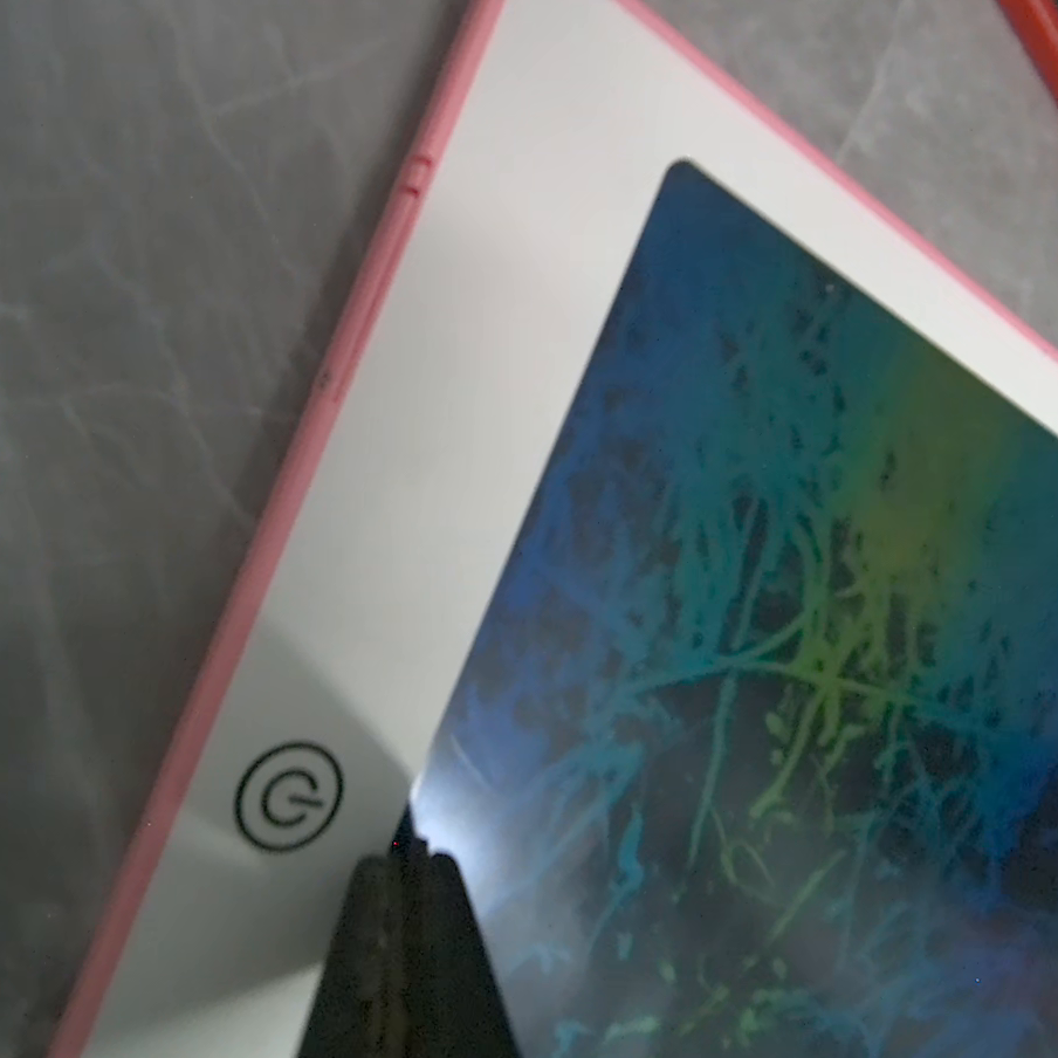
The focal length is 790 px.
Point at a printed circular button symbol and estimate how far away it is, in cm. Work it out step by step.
Position in the image: (289, 788)
Edges: (236, 823), (340, 771)
Size in pixels = sqrt((340 - 236)^2 + (823 - 771)^2) = 116 px
Real size: about 1.2 cm
Depth = focal length * real size / size in pixels = 790 * 1.2 / 116 = 8.2 cm
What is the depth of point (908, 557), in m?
0.121
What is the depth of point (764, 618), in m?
0.111
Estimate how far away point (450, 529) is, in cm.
9.2
